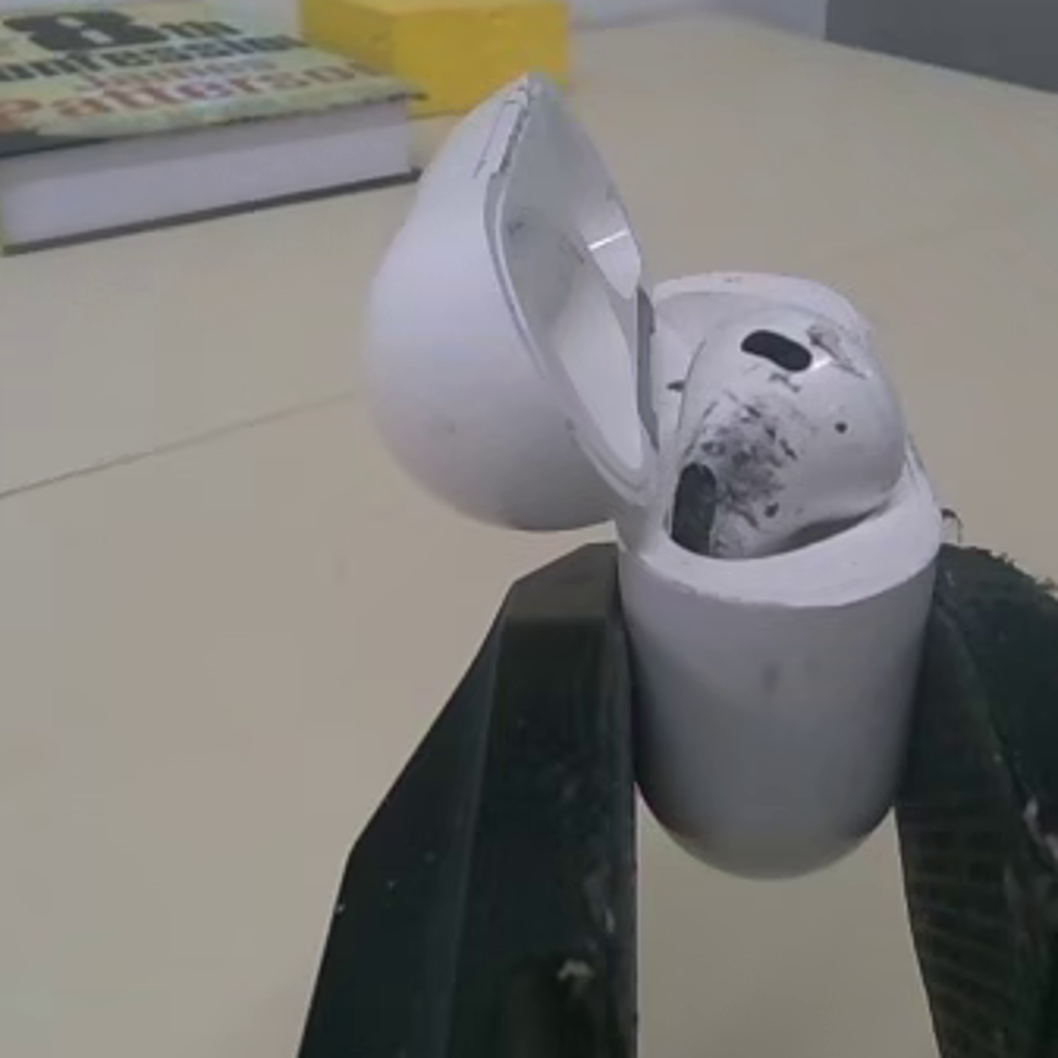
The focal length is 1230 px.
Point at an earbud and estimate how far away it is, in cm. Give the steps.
Location: (792, 431)
Endpoints: (786, 309), (786, 550)
Size in the image = 550 - 309 = 241 px
Physical size ≈ 1.5 cm
Depth = focal length · physical size / size in the image = 1230 · 1.5 / 241 = 7.7 cm
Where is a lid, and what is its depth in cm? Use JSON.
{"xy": [569, 205], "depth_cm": 8.1}
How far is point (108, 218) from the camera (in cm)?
41.7
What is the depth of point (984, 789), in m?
0.07
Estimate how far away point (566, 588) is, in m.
0.08
